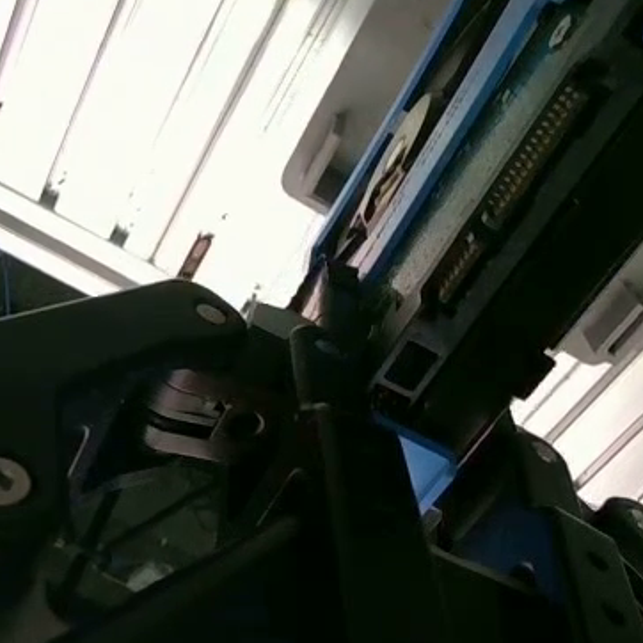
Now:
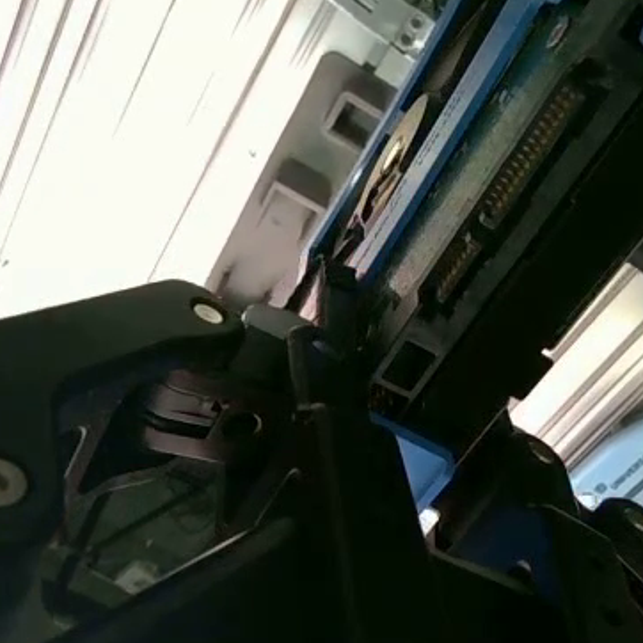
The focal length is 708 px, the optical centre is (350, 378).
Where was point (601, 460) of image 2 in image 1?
out of view
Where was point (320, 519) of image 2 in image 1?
on the gripper
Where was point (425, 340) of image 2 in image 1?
moved
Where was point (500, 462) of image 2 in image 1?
on the gripper
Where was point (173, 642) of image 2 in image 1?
on the gripper
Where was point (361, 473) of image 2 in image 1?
on the gripper
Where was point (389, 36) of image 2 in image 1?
out of view
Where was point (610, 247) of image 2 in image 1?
on the gripper
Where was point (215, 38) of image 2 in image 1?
out of view
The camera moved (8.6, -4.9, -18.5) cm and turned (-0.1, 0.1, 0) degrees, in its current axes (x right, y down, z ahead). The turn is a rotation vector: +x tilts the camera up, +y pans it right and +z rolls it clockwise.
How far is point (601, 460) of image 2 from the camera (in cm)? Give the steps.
Same point in image 1: out of view, so can't triangulate
Estimated depth ~ 56.8 cm
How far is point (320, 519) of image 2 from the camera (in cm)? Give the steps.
Same point in image 1: it moves with the camera, so can't triangulate
Estimated depth ~ 8.1 cm
